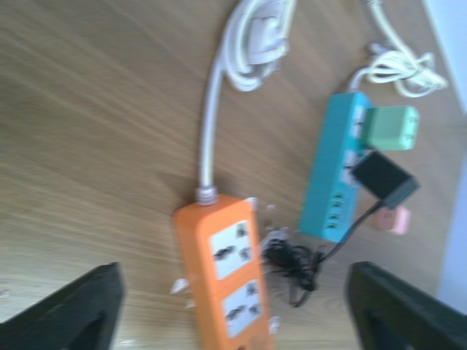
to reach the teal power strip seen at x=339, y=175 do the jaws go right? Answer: yep
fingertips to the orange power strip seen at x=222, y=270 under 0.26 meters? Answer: yep
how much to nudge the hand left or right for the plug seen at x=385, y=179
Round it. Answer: right by 0.14 meters
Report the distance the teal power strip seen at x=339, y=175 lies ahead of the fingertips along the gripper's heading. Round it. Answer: 0.19 meters
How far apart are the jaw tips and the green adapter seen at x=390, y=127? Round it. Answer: 0.25 meters
